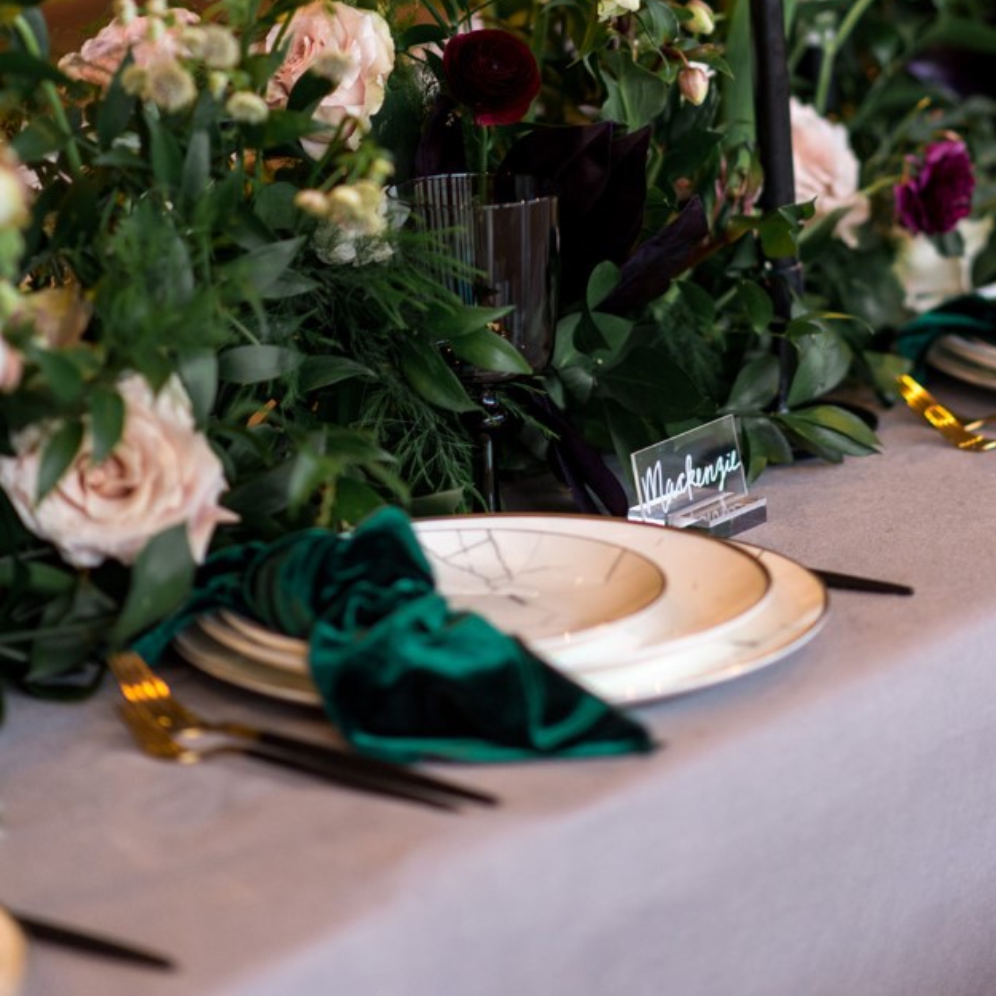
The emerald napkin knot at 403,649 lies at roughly 115 cm from the camera.
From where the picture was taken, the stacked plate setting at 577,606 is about 125 cm away.
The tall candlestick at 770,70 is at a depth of 150 cm.
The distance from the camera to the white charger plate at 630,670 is 118 cm.
